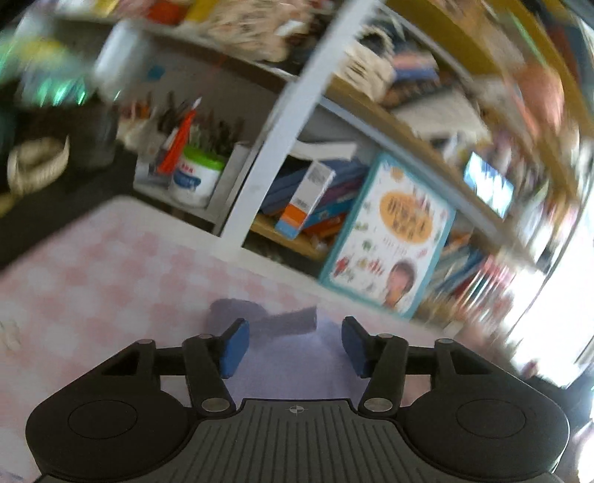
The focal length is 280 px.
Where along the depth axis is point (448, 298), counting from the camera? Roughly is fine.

69 cm

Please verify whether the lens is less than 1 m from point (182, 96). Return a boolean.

true

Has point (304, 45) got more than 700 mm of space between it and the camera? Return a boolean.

false

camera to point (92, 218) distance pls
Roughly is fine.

30 cm

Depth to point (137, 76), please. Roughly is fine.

51 cm

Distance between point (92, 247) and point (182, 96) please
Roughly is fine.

53 cm

